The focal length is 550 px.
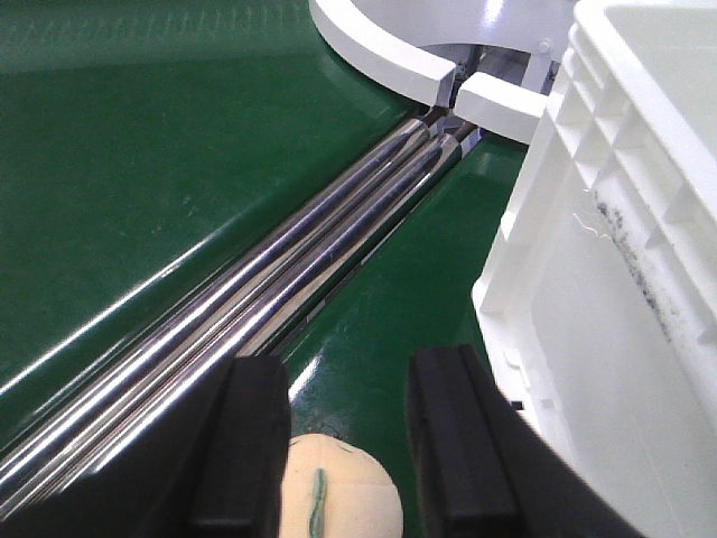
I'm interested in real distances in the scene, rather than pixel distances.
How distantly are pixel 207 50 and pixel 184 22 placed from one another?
80 millimetres

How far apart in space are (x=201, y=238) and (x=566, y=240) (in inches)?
11.19

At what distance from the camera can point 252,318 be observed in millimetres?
405

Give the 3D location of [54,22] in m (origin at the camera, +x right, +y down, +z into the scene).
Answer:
(-0.359, -0.275, 0.696)

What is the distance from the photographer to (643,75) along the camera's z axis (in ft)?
0.722

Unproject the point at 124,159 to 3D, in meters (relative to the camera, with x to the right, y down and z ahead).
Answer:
(-0.203, -0.079, 0.519)

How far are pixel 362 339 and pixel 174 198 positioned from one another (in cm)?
21.4

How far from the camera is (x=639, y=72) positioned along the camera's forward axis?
22.2cm

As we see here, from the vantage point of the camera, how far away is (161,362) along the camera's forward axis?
389mm

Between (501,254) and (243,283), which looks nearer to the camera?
(501,254)

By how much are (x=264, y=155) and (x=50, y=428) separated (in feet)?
0.948

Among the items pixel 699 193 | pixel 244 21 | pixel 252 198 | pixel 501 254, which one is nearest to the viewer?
pixel 699 193

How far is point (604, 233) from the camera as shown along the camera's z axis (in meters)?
0.259

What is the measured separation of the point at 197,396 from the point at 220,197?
41.2cm

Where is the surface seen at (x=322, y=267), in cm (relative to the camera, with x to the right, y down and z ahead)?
(-1.8, 1.8, 44.7)

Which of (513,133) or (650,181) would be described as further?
(513,133)

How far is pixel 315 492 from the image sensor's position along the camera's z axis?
10.29 inches

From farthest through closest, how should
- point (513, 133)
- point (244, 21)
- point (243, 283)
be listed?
point (244, 21) → point (513, 133) → point (243, 283)

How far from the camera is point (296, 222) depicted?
0.481 metres

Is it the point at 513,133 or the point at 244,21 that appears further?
the point at 244,21

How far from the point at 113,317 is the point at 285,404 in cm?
34.9

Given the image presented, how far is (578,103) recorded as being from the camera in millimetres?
262

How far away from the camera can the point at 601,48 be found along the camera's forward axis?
0.777 ft
